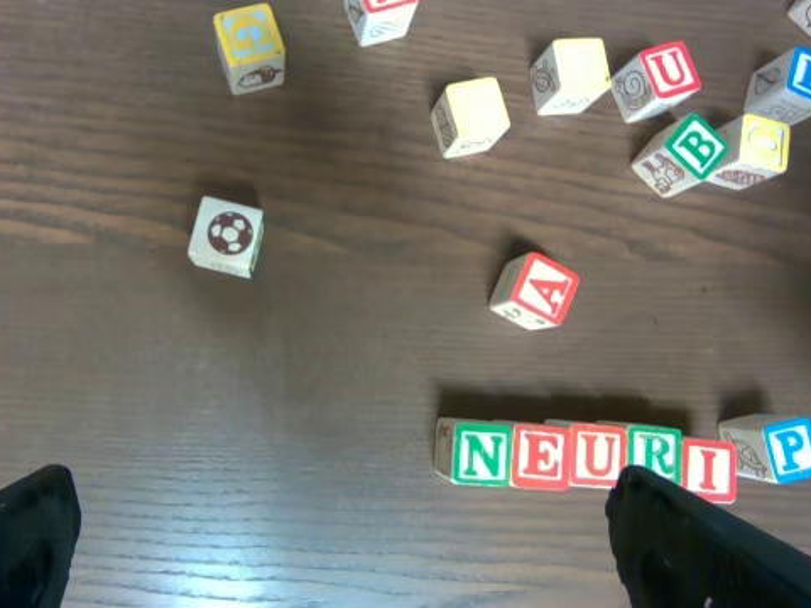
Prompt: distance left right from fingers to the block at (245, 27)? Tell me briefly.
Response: Just about 47 millimeters to the left.

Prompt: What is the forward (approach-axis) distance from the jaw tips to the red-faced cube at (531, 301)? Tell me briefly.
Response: About 179 millimeters along the axis.

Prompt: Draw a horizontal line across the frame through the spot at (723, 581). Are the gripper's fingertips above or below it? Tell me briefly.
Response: The gripper's fingertips appear above the spot at (723, 581) in the frame.

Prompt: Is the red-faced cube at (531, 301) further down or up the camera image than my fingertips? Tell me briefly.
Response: The red-faced cube at (531, 301) is further up in the camera image.

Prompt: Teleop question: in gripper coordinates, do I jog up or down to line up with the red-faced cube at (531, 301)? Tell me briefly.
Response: It's down.

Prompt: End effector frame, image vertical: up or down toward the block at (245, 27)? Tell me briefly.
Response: Move the hand up.

